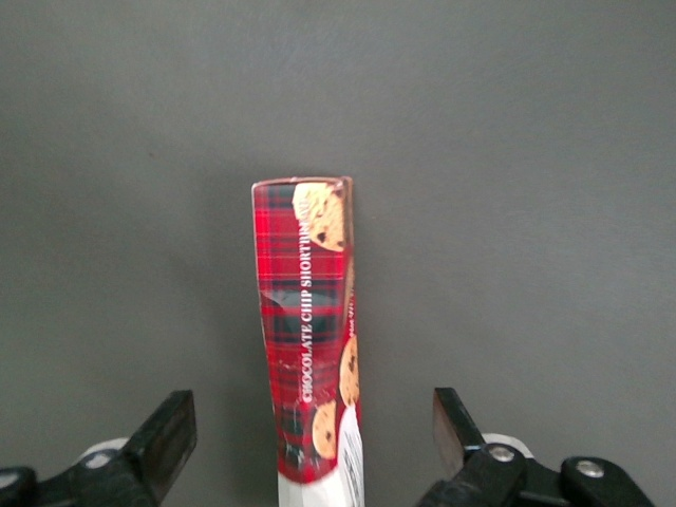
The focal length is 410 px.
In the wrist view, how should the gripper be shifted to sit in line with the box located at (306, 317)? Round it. 0.00 metres left, 0.02 metres up
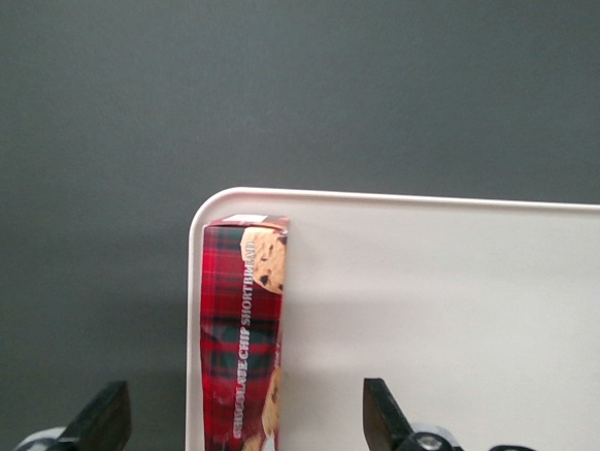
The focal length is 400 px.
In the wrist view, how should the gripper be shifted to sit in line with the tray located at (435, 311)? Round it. 0.11 metres right, 0.00 metres up
